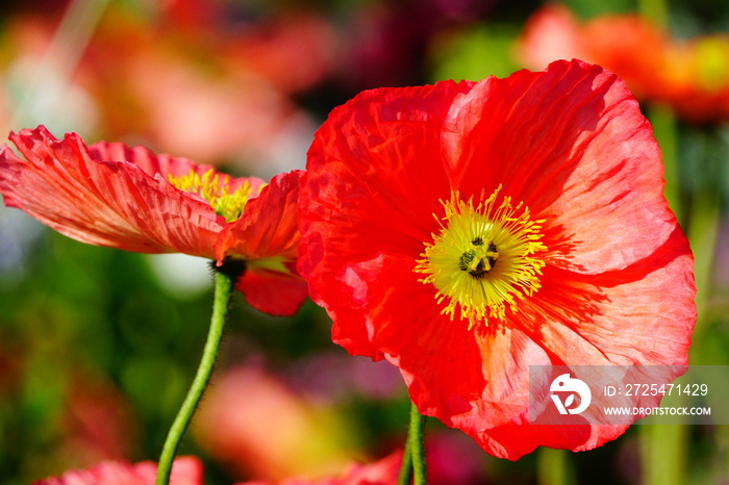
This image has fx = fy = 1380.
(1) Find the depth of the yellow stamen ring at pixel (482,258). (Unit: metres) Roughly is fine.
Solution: approximately 0.28 m
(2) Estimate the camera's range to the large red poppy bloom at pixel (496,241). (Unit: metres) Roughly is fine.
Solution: approximately 0.28 m
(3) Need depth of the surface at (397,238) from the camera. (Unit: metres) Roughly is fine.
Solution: approximately 0.26 m
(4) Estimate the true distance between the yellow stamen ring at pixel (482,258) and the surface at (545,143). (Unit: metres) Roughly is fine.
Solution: approximately 0.03 m
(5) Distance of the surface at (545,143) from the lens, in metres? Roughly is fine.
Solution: approximately 0.27 m
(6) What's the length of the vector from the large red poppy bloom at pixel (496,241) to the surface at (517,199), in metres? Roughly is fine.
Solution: approximately 0.01 m
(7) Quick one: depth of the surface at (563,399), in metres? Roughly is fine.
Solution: approximately 0.25 m
